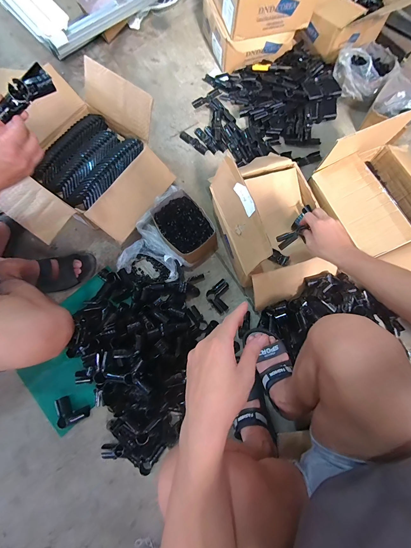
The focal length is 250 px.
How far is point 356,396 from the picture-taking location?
35.8cm

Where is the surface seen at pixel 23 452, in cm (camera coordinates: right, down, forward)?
(-51.0, 50.0, 70.9)

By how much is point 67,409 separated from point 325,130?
126.6 cm

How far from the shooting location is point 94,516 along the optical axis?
0.658 metres

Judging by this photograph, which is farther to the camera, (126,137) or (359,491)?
(126,137)

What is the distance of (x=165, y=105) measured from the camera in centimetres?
101.5

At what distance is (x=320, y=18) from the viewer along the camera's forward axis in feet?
3.088

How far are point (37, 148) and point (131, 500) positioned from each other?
891 millimetres

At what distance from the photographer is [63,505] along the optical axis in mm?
664

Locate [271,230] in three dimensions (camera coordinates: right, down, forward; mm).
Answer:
(199, -132, 762)

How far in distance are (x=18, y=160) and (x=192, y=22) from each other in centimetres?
118.4

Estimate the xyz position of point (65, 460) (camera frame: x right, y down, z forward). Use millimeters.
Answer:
(-387, 516, 699)

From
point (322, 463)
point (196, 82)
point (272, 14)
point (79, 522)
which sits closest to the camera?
point (322, 463)

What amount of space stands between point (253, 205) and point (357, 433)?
487mm

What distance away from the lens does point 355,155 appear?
730 millimetres

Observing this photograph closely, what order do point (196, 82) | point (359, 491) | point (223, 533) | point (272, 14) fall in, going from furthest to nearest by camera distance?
point (196, 82) > point (272, 14) > point (359, 491) > point (223, 533)

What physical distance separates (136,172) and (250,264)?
470mm

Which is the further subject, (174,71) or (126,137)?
(174,71)

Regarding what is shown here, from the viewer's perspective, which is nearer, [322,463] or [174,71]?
[322,463]

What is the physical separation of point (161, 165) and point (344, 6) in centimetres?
93.1

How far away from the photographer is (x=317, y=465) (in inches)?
18.81

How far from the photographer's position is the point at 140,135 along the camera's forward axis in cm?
81.4

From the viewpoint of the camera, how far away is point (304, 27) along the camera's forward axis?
950mm
